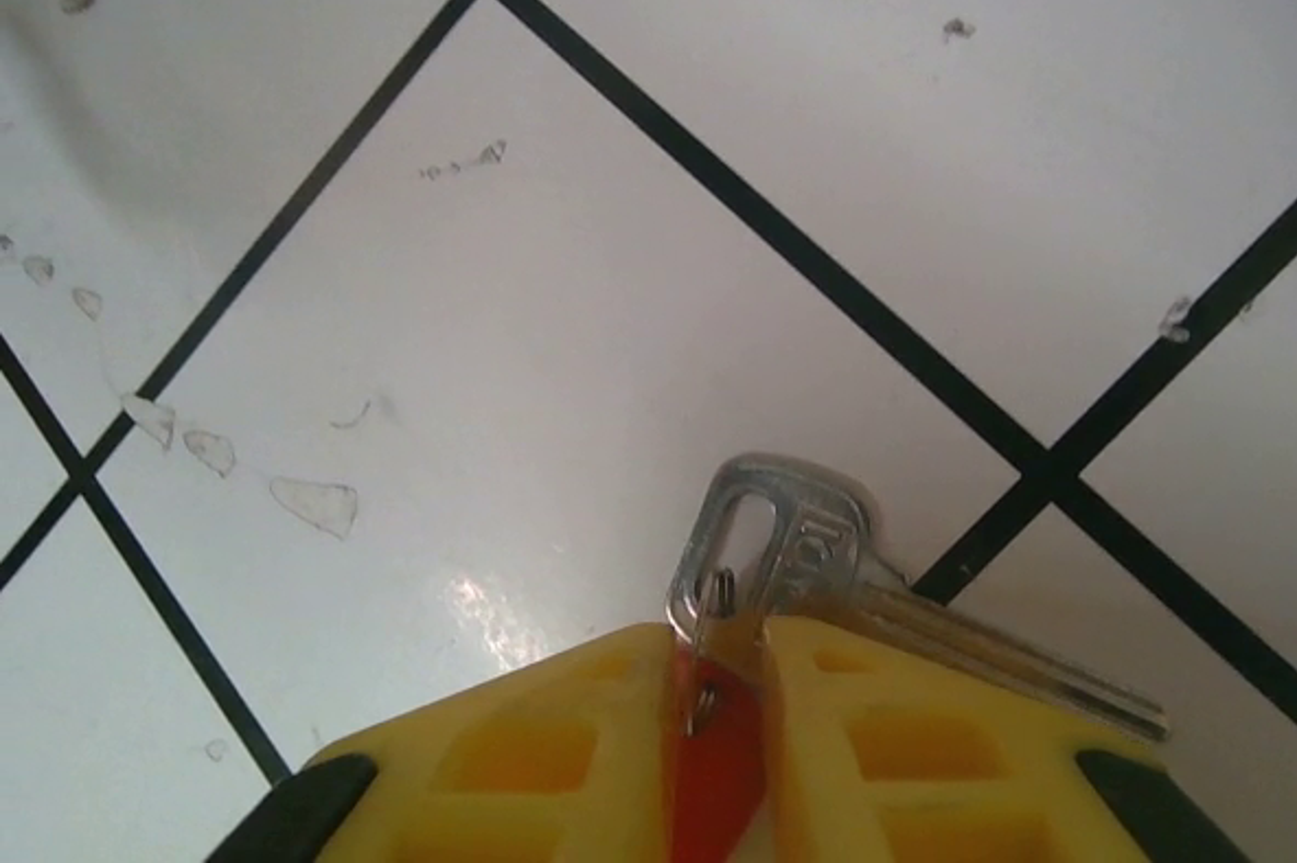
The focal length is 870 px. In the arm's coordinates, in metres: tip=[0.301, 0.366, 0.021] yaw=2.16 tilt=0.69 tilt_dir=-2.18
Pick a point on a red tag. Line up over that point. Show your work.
Red tag: pixel (717, 785)
Spot straight below the gripper: (739, 652)
Gap right in the picture ≈ -0.004 m
Gap up in the picture ≈ -0.015 m
Picture right, in the arm's axes = (cos(yaw), sin(yaw)) = (cos(2.16), sin(2.16)) = (-0.556, 0.831)
Picture up, in the arm's axes = (-sin(yaw), cos(yaw)) = (-0.831, -0.556)
Move = gap right × picture right + gap up × picture up = -0.004 × (-0.556, 0.831) + (-0.015) × (-0.831, -0.556) = (0.015, 0.005) m
Goal = tip + move = (0.301, 0.366) + (0.015, 0.005) = (0.316, 0.371) m
Length of the move = √(0.015² + 0.005²) = 0.016 m
Lined up to begin with (within 0.02 m)? 0.016 < 0.02, so yes
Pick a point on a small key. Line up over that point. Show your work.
Small key: pixel (820, 568)
Spot straight below the gripper: (739, 652)
Gap right in the picture ≈ 0.010 m
Gap up in the picture ≈ 0.009 m
Picture right, in the arm's axes = (cos(yaw), sin(yaw)) = (cos(2.16), sin(2.16)) = (-0.556, 0.831)
Picture up, in the arm's axes = (-sin(yaw), cos(yaw)) = (-0.831, -0.556)
Move = gap right × picture right + gap up × picture up = 0.010 × (-0.556, 0.831) + 0.009 × (-0.831, -0.556) = (-0.013, 0.003) m
Goal = tip + move = (0.301, 0.366) + (-0.013, 0.003) = (0.288, 0.369) m
Length of the move = √((-0.013)² + 0.003²) = 0.013 m
Lined up to begin with (within 0.02 m)? 0.013 < 0.02, so yes
